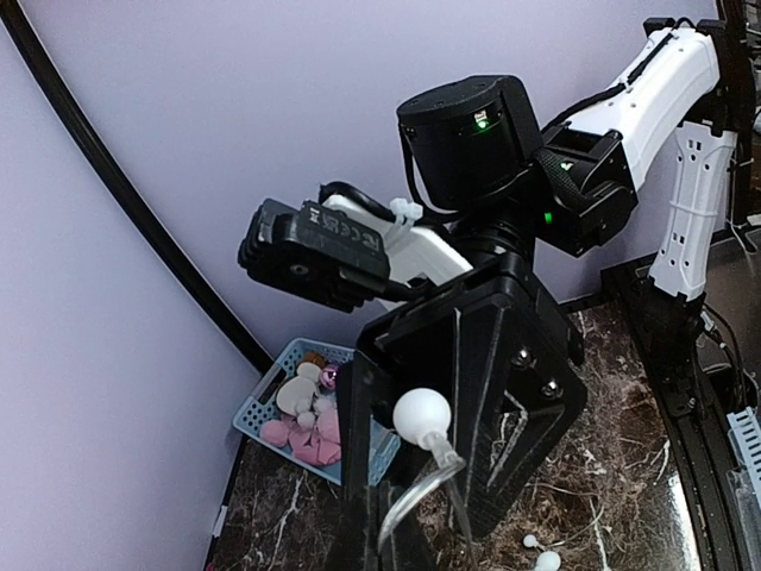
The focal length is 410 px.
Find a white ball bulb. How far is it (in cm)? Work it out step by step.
Pixel: (421, 411)
Endpoints: (394, 425), (449, 405)
Span in pixels = sqrt((449 - 394)^2 + (425 - 405)^2) = 59 px
Real span: about 1.5 cm
Distance from the camera = focal length * real span / span in pixels = 410 * 1.5 / 59 = 10.4 cm
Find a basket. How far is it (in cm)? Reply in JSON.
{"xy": [259, 409], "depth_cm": 70.1}
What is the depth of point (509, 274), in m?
0.148
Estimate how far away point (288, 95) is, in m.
0.525
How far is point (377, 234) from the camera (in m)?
0.158
